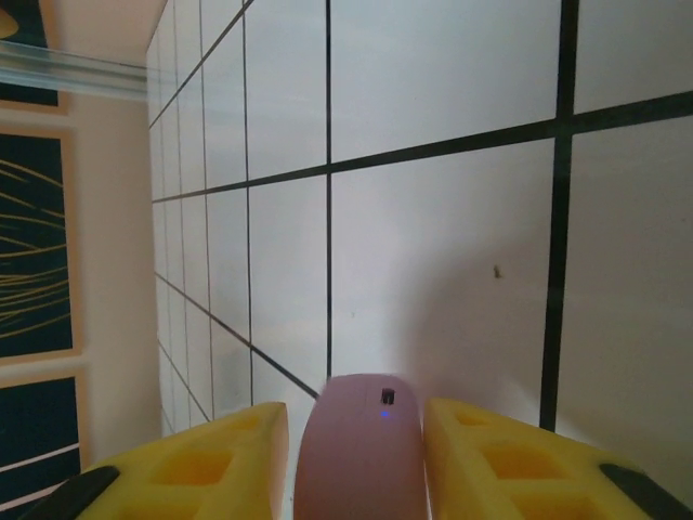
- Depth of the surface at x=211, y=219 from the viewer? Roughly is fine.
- 33 cm
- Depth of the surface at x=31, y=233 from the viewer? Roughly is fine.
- 60 cm
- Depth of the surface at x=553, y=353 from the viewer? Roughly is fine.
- 9 cm
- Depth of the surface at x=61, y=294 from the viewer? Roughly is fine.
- 62 cm
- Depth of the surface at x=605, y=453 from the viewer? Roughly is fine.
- 7 cm
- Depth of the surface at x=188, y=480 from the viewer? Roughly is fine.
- 7 cm
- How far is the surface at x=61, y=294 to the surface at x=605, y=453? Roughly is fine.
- 72 cm
